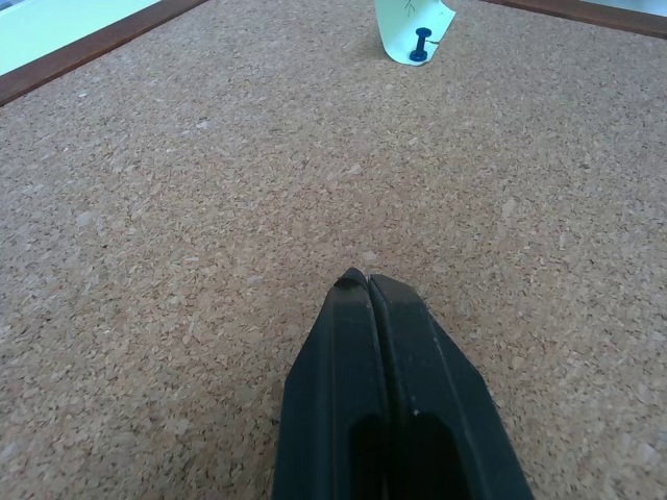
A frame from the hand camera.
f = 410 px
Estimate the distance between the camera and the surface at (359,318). Close to 0.080 meters.
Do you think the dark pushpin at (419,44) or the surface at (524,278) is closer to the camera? Pretty sure it's the surface at (524,278).
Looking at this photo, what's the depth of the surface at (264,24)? Roughly 0.201 meters from the viewpoint.
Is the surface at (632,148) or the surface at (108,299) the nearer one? Should be the surface at (108,299).
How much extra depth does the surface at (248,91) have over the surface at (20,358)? Just about 0.067 meters.
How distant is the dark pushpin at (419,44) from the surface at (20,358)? The distance is about 0.178 meters.
